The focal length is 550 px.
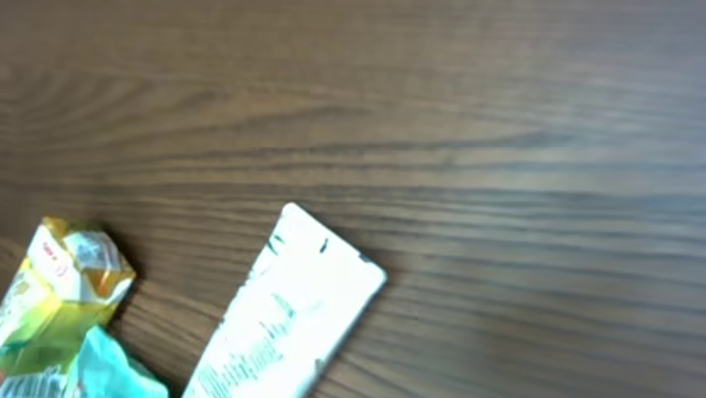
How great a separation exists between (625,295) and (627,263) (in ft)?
0.04

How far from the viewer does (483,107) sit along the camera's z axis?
25.1 cm

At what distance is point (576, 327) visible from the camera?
230 mm

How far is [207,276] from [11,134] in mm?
201

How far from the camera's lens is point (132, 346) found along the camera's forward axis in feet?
1.05

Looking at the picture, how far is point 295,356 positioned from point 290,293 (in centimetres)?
3.1

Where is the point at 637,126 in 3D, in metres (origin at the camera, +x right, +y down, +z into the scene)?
(0.111, -0.028, 0.228)

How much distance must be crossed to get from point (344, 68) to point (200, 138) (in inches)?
3.66

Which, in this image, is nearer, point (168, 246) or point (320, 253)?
point (320, 253)

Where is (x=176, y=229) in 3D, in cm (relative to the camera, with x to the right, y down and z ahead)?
(-10.3, 1.8, 31.2)

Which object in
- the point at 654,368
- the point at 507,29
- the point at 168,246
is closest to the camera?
the point at 654,368

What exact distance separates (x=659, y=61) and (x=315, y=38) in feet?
0.50

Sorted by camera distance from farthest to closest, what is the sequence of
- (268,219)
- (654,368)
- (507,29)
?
(268,219) > (507,29) > (654,368)

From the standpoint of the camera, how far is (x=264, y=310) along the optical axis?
258mm

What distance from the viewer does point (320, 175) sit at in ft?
0.91

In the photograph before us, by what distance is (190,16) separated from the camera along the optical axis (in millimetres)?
317

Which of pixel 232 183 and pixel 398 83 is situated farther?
pixel 232 183

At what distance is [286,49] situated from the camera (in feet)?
0.95

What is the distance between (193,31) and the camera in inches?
12.43

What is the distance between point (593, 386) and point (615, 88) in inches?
4.73

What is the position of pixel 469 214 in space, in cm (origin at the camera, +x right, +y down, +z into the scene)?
(5.1, 0.7, 24.9)

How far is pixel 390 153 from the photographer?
0.871 feet
